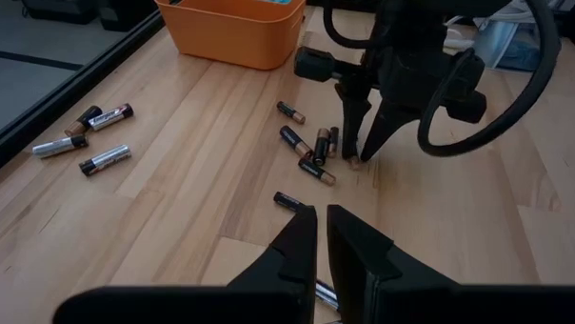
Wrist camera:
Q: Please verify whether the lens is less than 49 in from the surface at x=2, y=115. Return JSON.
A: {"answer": false}
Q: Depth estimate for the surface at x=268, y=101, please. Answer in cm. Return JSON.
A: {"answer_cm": 41.0}
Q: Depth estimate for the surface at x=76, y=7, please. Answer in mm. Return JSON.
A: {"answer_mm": 2281}
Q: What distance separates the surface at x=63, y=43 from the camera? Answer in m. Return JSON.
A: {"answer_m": 2.174}
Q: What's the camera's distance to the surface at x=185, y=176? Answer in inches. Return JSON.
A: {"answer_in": 12.6}
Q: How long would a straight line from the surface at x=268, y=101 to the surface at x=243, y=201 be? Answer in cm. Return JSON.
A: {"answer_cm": 16.1}
